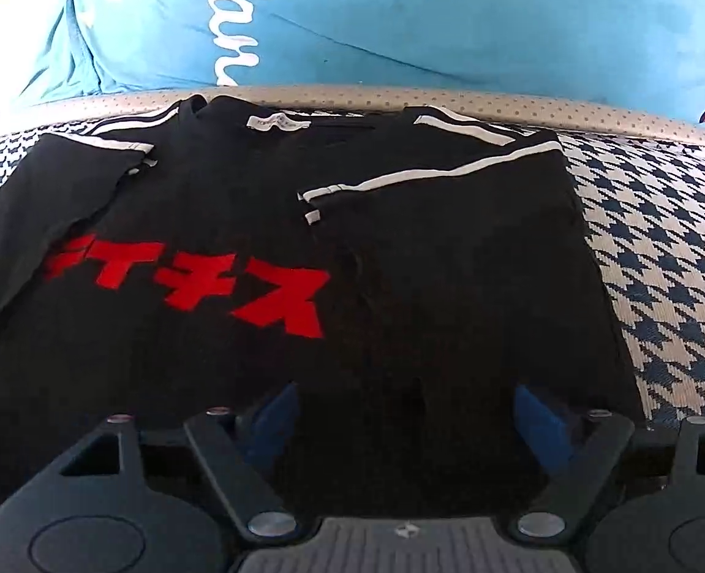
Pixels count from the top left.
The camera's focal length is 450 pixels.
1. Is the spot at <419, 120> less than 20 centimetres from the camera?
no
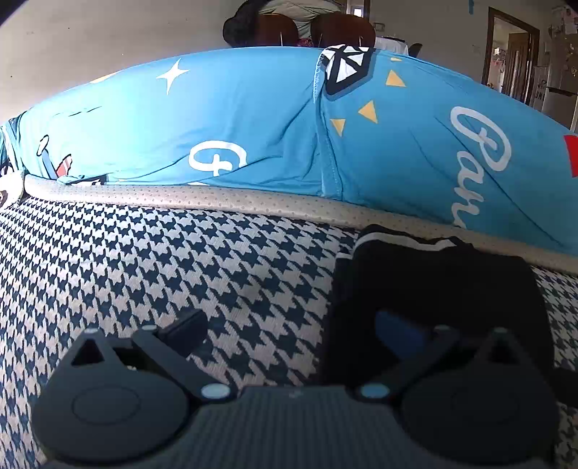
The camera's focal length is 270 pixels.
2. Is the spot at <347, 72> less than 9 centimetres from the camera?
no
